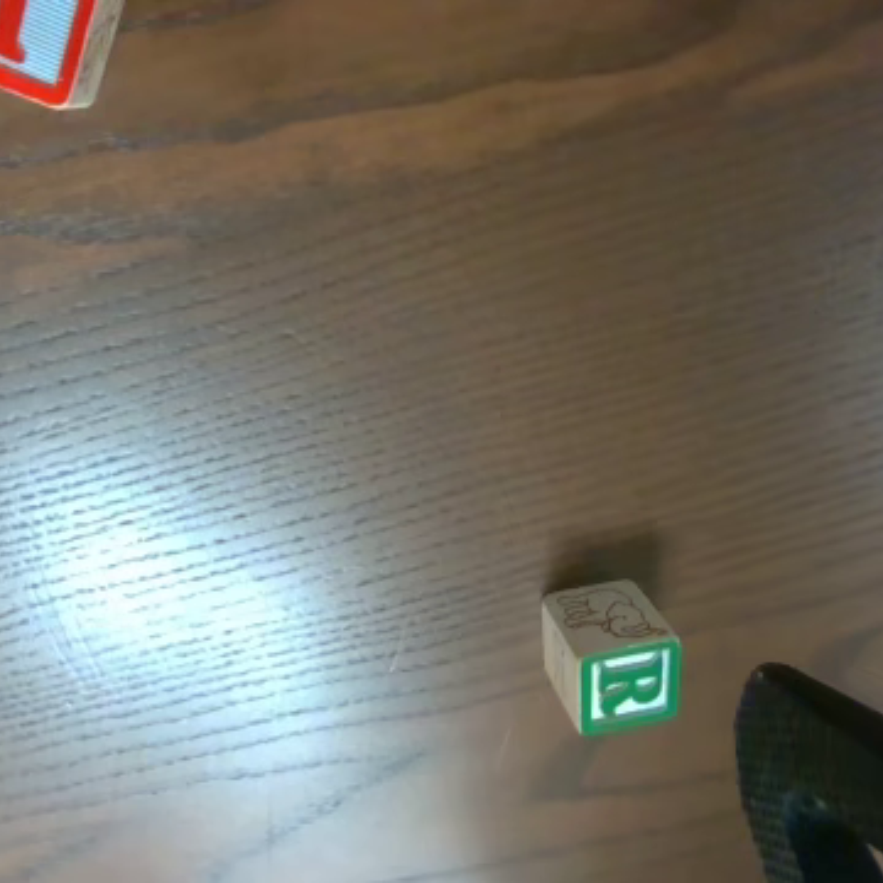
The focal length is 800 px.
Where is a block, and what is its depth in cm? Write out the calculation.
Location: (614, 646)
Endpoints: (600, 584), (625, 729)
Size in the image = √((625 − 600)² + (729 − 584)²) = 147 px
True size ≈ 4.2 cm
Depth = focal length × true size / size in the image = 800 × 4.2 / 147 = 22.9 cm
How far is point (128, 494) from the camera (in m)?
0.219
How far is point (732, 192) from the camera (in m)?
0.204
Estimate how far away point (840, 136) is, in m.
0.202
